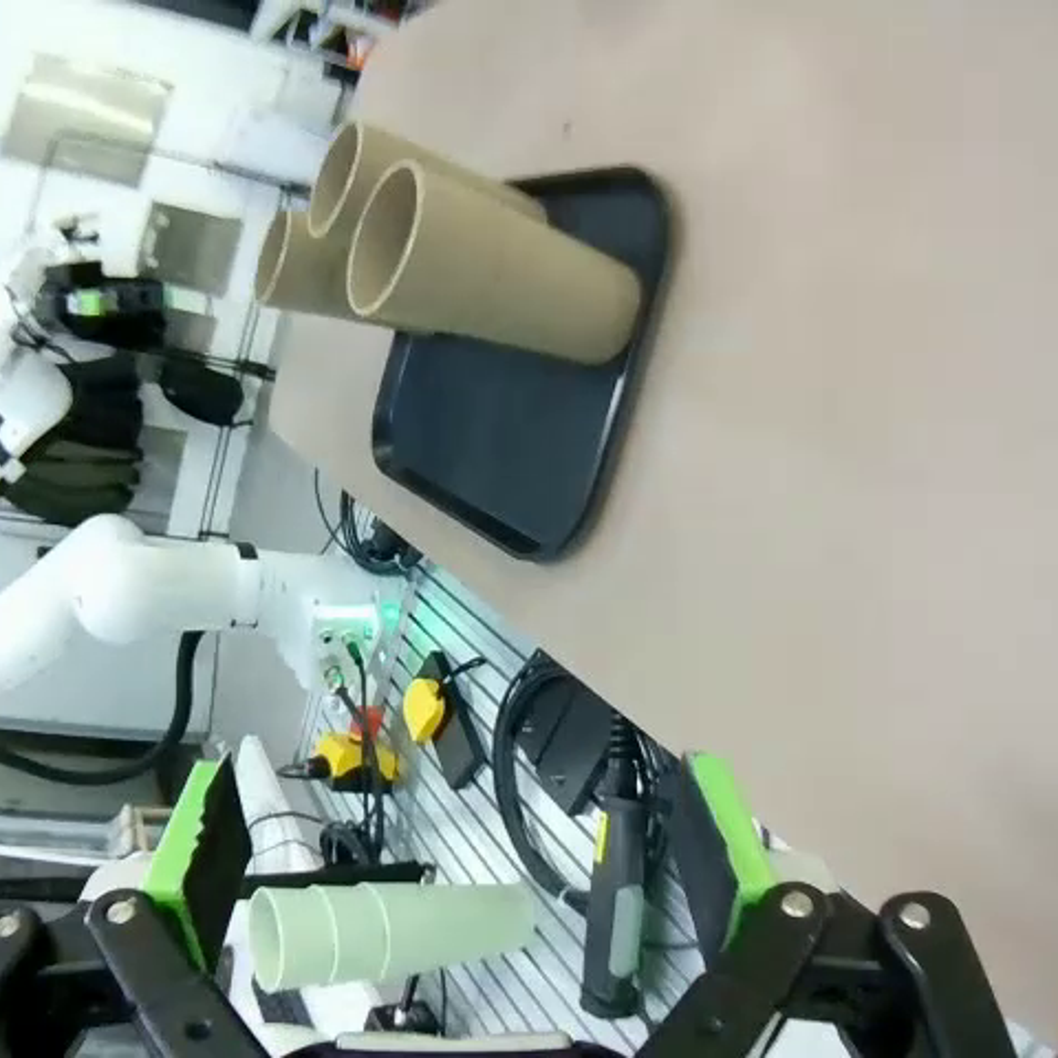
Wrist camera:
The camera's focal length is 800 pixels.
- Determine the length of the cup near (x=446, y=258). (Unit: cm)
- 17.2 centimeters
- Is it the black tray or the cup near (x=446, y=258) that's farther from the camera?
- The black tray
